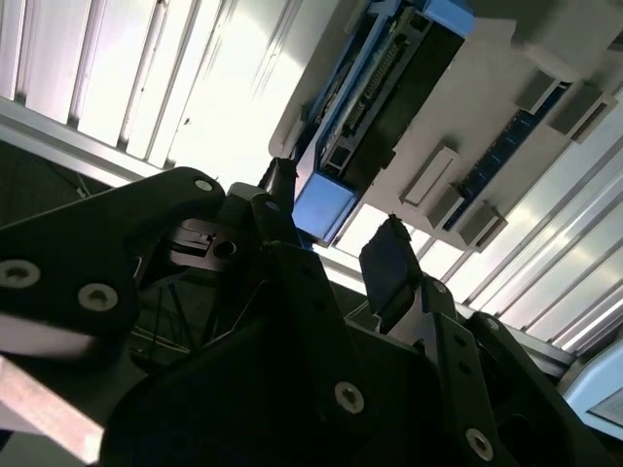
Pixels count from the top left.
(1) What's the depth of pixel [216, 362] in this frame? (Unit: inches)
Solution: Roughly 2.7 in
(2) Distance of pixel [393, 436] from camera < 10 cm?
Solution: Yes
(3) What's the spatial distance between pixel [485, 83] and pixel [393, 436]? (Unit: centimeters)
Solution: Roughly 28.0 cm
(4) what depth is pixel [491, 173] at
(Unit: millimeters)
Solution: Roughly 293 mm
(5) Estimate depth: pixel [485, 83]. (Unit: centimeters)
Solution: Roughly 28.0 cm
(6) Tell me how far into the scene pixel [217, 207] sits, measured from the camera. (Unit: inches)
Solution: Roughly 4.0 in
